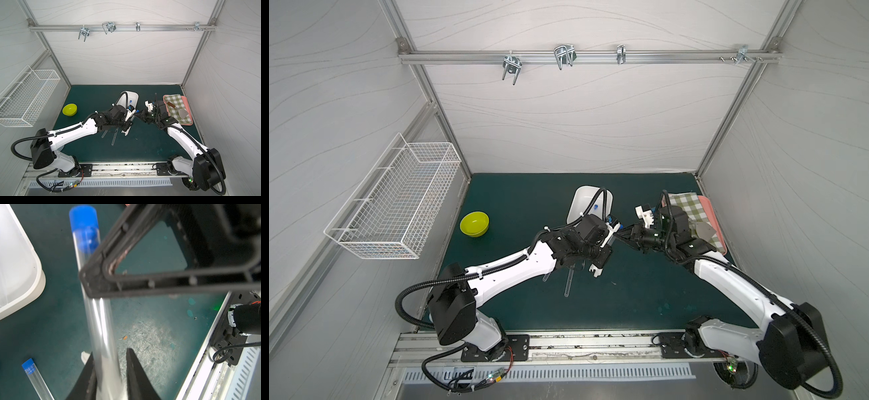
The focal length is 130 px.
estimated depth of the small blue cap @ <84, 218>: 6.4 centimeters.
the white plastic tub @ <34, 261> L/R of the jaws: Left.
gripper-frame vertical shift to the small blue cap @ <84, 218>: 8.9 centimeters up.
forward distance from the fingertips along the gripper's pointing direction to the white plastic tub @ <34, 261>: 13.4 centimeters.
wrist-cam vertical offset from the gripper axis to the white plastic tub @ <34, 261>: 3.3 centimeters up.
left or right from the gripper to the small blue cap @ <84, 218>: Left.
